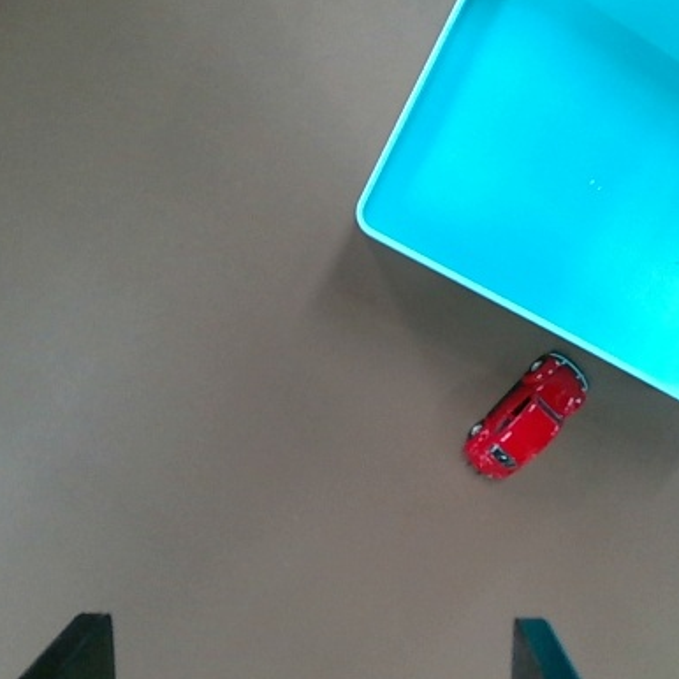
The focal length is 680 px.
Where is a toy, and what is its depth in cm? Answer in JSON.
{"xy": [519, 428], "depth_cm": 42.6}
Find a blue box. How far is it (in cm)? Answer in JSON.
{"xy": [635, 150], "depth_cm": 45.3}
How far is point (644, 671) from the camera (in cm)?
51.2
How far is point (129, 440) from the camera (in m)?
0.448
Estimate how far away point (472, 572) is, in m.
0.488
